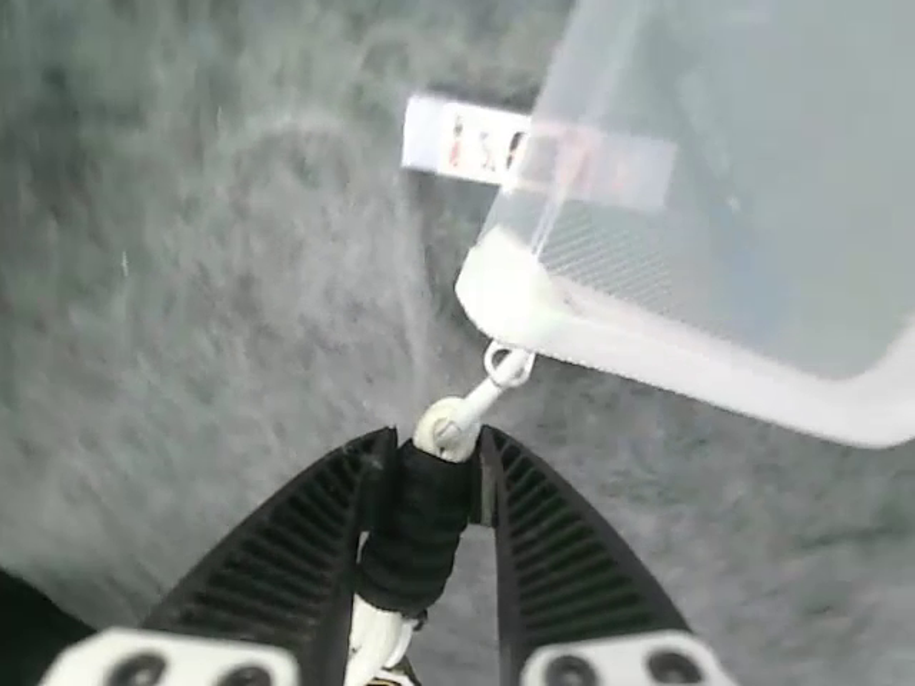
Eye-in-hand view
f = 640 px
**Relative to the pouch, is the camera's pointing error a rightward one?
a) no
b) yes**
a

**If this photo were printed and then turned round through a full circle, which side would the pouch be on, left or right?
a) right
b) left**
a

